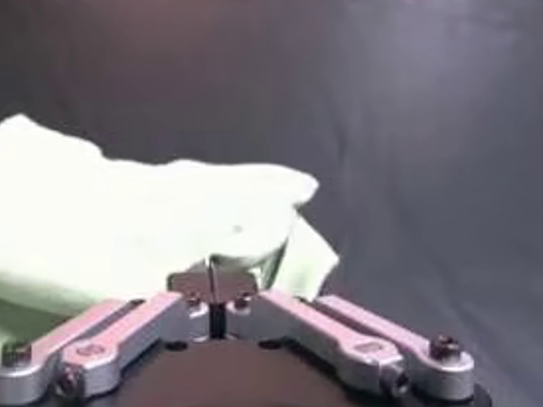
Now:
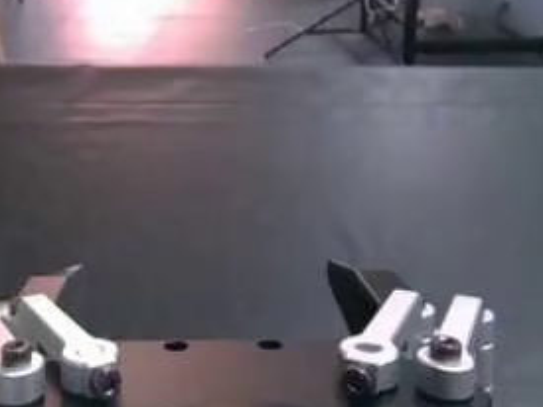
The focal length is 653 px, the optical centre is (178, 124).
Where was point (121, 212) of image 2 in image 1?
[118, 60]
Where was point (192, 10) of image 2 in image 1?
out of view
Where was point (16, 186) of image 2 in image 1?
[17, 16]
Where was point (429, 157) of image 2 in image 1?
[440, 65]
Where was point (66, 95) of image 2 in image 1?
out of view
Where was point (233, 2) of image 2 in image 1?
out of view
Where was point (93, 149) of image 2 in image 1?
out of view
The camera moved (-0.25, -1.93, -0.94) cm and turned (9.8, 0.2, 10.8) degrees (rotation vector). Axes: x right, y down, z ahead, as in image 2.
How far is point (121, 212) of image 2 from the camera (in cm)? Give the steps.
Match in image 1: (118, 60)
Lens distortion: small
Corrected for the turn = (118, 60) rotated by (-9.8, -0.2, -10.8) degrees = (115, 184)
Disparity in y = 184 − 212 = -28 px
Pixels from centre = 184 − 124 = 60 px
Depth = (focal length × move down − pixels from centre × move ahead) / disparity = (653 × (-1.93) − 60 × (-0.94)) / (-28) = (-1260.29 − (-56.4)) / (-28) = -1203.89 / (-28) = 43.0 cm
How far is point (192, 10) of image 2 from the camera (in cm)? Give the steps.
Match in image 1: out of view, so can't triangulate
Depth ≈ 312.2 cm
